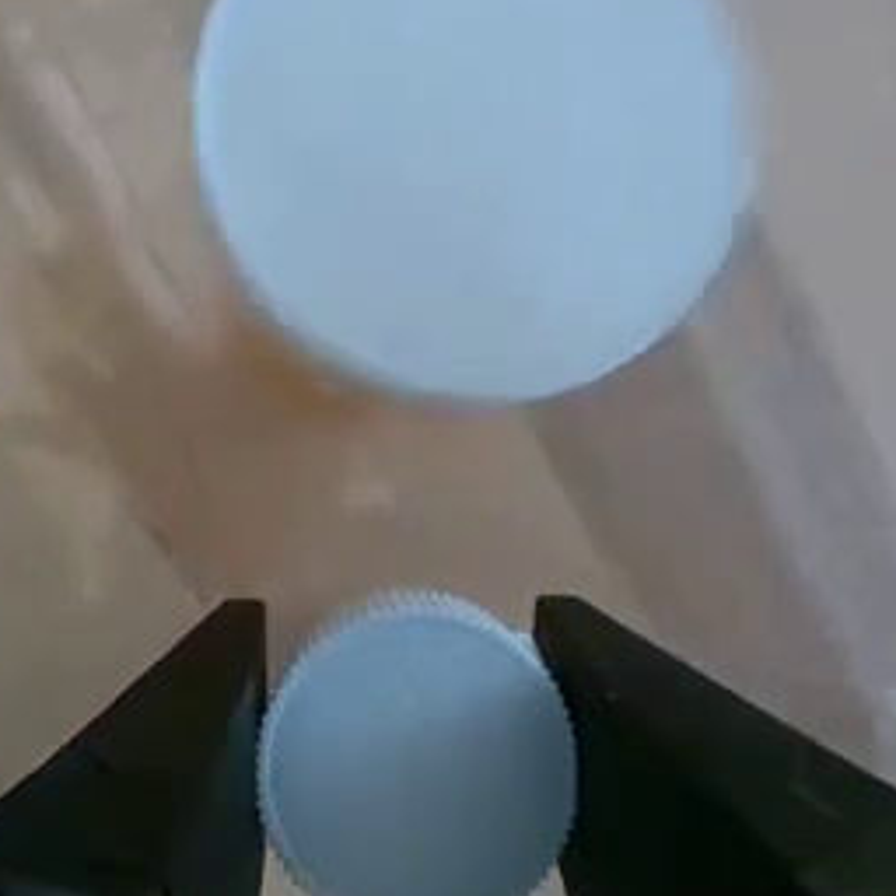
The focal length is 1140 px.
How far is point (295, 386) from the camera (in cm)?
16.1
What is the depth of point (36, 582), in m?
0.16
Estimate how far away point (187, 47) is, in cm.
16.2
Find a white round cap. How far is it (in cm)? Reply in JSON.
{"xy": [467, 82], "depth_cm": 9.2}
